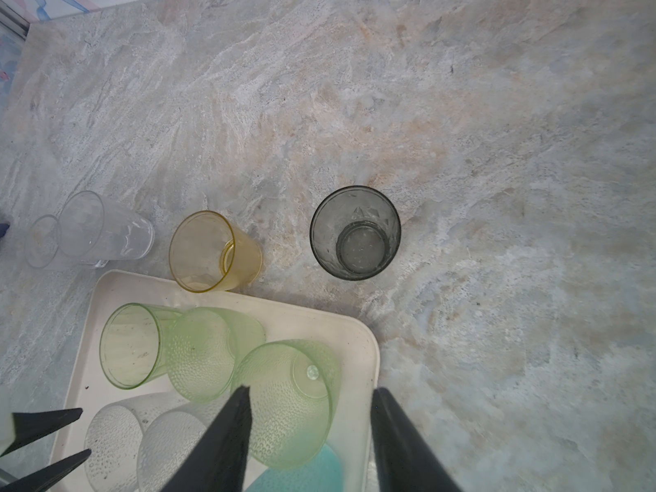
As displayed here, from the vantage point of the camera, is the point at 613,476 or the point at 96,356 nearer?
the point at 613,476

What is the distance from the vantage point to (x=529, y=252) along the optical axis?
0.874ft

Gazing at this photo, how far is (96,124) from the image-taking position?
432mm

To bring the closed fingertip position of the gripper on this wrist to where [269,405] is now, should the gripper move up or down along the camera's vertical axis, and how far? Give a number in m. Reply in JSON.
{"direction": "down", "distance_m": 0.055}

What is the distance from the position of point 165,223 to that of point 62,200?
0.711 feet

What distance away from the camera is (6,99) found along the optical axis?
55.8cm

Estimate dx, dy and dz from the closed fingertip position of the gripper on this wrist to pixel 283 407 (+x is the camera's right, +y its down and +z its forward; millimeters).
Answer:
(-24, 54, 95)

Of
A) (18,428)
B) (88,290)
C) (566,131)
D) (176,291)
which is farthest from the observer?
(88,290)

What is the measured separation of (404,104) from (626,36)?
20.2 cm

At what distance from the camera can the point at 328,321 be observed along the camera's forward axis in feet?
0.95

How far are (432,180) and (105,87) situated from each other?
53.9 centimetres

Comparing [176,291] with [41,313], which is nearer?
[176,291]

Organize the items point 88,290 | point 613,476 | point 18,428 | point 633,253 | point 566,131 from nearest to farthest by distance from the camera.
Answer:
point 18,428 → point 613,476 → point 633,253 → point 566,131 → point 88,290

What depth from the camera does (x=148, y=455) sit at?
20.8cm

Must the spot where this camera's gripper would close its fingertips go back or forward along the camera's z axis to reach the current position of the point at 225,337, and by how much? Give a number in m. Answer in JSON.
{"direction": "forward", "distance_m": 0.136}

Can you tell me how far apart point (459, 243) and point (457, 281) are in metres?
0.04

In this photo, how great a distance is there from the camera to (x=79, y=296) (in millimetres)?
380

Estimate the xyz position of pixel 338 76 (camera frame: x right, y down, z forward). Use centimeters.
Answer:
(1.1, -19.8, 34.5)

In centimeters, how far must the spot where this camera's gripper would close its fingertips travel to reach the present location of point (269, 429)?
12.2

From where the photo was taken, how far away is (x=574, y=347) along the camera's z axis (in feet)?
0.81

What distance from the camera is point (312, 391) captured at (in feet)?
0.61

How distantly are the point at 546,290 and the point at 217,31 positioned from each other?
0.52 meters

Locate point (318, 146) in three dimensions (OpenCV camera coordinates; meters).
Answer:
(-0.014, -0.113, 0.335)

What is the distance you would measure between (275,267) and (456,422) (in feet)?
0.74

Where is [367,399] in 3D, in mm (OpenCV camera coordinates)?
(37, 139, 271)

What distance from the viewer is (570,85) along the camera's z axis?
0.28 metres
